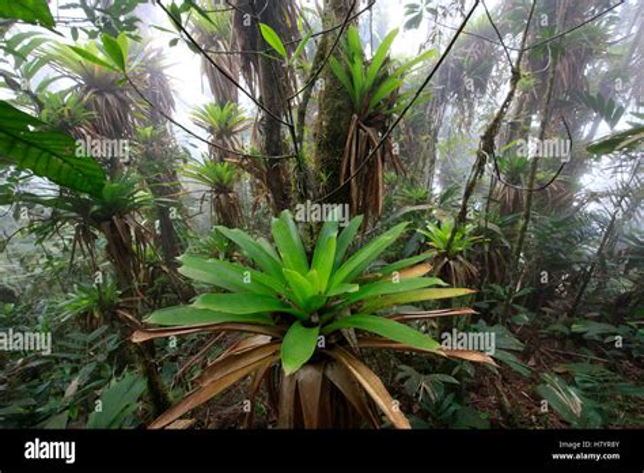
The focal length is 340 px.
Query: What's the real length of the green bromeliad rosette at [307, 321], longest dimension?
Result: 934 mm
